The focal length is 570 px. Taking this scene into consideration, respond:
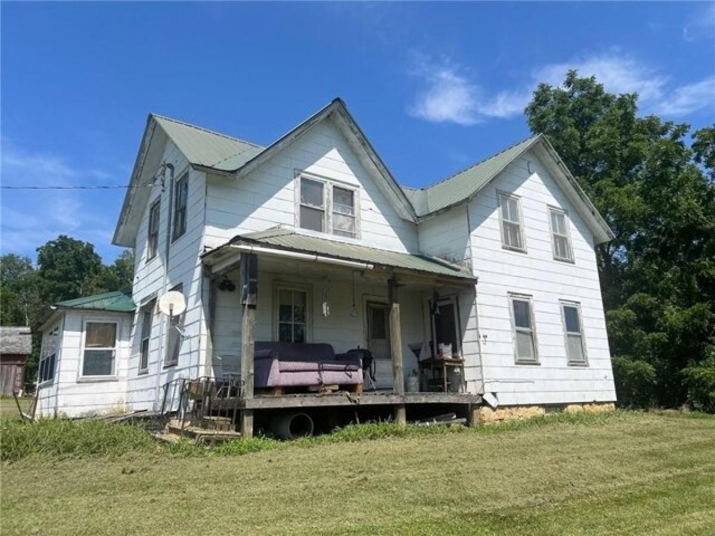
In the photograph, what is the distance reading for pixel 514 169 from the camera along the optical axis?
15859 millimetres

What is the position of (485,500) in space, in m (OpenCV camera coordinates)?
(1.34, 2.43, 5.93)

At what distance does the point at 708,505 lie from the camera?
5.77m

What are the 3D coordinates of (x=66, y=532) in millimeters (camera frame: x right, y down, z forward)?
(-2468, 2240, 4805)

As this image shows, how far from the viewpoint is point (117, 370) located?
14.1 m

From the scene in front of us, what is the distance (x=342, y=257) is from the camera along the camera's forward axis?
10.8 m

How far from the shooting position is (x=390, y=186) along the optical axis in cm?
1462

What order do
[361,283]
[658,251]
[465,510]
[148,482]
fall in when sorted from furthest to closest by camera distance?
[658,251] > [361,283] > [148,482] > [465,510]

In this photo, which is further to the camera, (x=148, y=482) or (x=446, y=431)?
(x=446, y=431)

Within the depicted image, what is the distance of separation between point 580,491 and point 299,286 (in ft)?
25.2

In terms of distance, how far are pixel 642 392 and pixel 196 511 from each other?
20.0 metres

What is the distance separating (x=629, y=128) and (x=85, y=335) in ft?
80.9

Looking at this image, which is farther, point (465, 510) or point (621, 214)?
point (621, 214)

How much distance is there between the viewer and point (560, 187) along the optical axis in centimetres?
1708

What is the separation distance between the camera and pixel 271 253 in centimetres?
998

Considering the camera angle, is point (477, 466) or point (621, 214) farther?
point (621, 214)

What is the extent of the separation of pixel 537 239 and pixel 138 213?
11305 millimetres

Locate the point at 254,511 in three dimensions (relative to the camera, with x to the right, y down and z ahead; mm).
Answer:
(-981, 2316, 5379)

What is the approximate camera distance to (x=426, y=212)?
15.2m

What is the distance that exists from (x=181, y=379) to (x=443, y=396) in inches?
214

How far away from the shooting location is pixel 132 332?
47.7 feet

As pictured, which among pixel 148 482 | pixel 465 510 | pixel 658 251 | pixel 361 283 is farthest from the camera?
pixel 658 251

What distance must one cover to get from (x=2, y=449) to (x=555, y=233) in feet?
46.8
